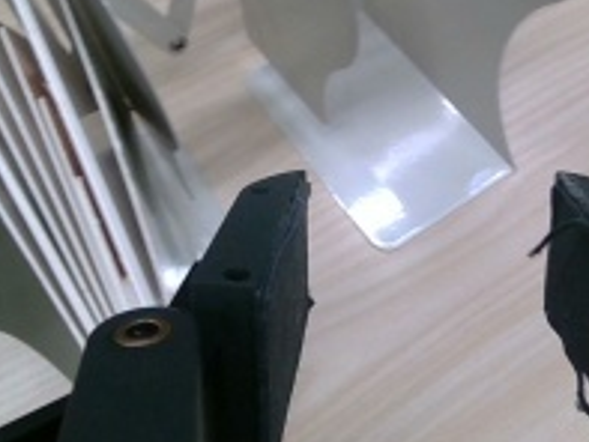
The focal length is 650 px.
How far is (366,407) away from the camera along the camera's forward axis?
0.909ft

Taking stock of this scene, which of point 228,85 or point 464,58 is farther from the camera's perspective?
point 228,85

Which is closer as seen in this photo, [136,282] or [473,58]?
[136,282]

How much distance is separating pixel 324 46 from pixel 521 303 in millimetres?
146

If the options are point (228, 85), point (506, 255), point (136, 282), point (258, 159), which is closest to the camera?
point (136, 282)

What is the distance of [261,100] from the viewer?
1.179ft

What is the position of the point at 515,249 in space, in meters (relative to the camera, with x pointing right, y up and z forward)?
(0.107, -0.014, 0.302)

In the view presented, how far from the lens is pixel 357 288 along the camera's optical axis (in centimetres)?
30.2

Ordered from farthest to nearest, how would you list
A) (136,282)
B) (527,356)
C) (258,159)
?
(258,159), (527,356), (136,282)

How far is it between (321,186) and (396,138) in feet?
0.157

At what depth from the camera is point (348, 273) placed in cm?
30.6

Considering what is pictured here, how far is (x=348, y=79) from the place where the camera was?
35.9 centimetres

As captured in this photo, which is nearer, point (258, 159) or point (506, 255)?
point (506, 255)

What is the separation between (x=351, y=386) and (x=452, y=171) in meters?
0.120

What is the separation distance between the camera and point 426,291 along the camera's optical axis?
0.977 feet

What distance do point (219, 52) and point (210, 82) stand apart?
0.073 ft

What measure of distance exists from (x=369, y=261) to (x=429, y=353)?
5.2 centimetres

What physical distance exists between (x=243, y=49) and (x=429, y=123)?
118 millimetres

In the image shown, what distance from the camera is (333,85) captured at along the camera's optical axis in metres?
0.359

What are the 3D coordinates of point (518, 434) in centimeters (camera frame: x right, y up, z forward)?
(9.4, -8.9, 26.5)

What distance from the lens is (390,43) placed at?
0.368m

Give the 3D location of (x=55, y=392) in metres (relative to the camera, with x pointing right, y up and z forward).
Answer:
(-0.101, -0.073, 0.296)

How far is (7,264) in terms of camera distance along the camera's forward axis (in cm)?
32.0
